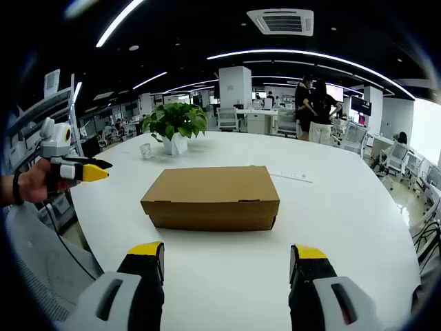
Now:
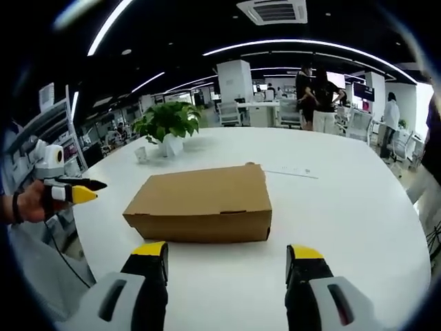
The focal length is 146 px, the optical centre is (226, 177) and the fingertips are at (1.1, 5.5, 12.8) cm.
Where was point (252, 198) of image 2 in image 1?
[261, 191]
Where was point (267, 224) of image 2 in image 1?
[273, 213]
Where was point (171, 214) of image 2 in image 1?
[192, 201]
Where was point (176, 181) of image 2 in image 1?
[190, 174]
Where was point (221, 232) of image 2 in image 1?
[233, 220]
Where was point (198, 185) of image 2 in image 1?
[212, 178]
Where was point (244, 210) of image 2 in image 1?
[257, 199]
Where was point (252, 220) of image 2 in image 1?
[262, 208]
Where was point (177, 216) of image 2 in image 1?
[197, 202]
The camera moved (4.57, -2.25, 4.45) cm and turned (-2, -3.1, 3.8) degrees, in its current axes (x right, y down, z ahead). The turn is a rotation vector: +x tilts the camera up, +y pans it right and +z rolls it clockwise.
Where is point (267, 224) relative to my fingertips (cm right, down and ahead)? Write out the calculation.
In image 1: (273, 213)
Lens distortion: small
Corrected for the turn = (273, 213) rotated by (2, 3.1, -3.8) degrees = (284, 205)
Shift in y = 205 − 224 = -19 px
Pixels from centre = 205 − 177 = 28 px
Depth = (focal length × move down − pixels from centre × move ahead) ÷ shift = (146 × (-2.25) − 28 × 4.45) ÷ (-19) = (-328.5 − 124.6) ÷ (-19) = -453.1 ÷ (-19) = 23.8 cm
Right of the camera ≈ 7.0 cm
Down from the camera ≈ 8.2 cm
Offset = (right, down, depth) − fingertips = (7.0, 8.2, 23.8) − (1.1, 5.5, 12.8) = (5.9, 2.7, 11.0) cm
Between the fingers? no
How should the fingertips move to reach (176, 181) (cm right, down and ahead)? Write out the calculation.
In image 1: (190, 174)
Lens distortion: too large to triangulate
Depth ≈ 33.1 cm
Right of the camera ≈ -12.0 cm
Down from the camera ≈ 0.9 cm
Offset = (right, down, depth) − fingertips = (-12.0, 0.9, 33.1) − (1.1, 5.5, 12.8) = (-13.1, -4.6, 20.3) cm
Between the fingers? no
